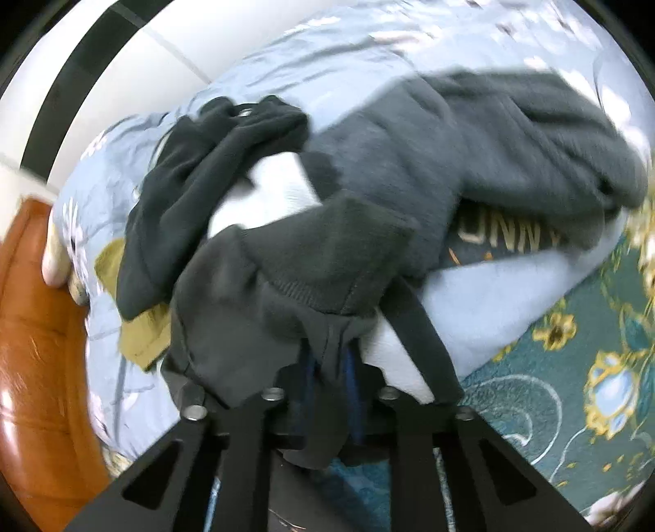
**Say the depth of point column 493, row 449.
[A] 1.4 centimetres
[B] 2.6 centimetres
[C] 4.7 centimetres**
[C]

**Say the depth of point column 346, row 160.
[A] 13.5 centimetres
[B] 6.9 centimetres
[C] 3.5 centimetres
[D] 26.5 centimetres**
[A]

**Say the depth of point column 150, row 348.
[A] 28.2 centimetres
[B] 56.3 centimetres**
[A]

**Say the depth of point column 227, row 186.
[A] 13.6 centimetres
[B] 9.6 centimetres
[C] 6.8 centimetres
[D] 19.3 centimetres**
[D]

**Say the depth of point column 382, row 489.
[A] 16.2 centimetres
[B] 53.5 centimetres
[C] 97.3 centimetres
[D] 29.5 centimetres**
[A]

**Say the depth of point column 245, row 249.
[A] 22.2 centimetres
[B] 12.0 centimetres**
[B]

